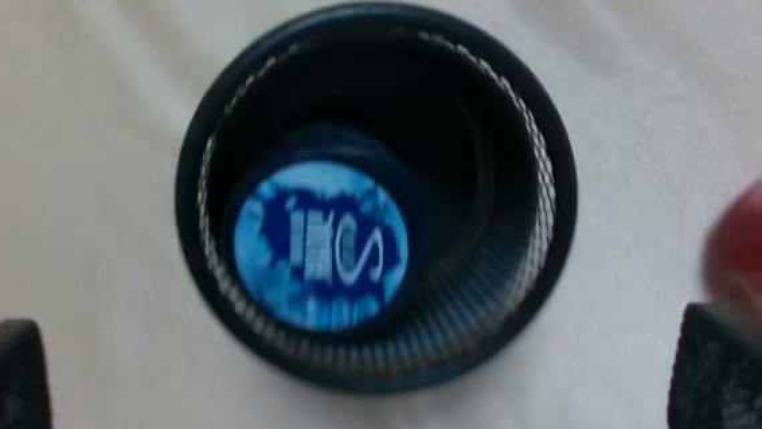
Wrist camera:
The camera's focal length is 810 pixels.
fingertips to the little jar at (319, 244), forward component along the approach axis only in millimeters?
64 millimetres forward.
Which way is the little jar at (319, 244) from the fingertips, left or right, and how far in millimeters?
7 millimetres left or so.
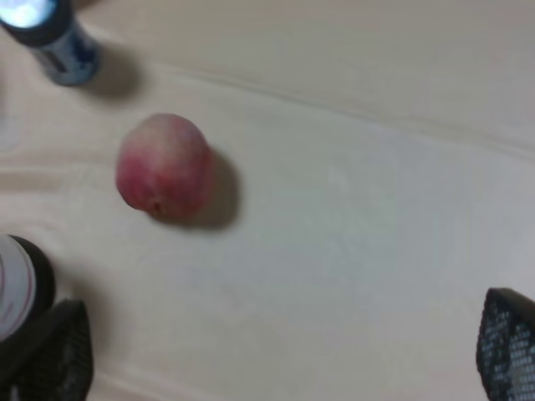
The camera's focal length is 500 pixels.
fingertips to the bottle at (49, 38), forward component along the approach axis only in millimeters?
261 millimetres forward.
Which way is the bottle at (49, 38) from the fingertips, left or right, and how far in millimeters?
149 millimetres left or so.
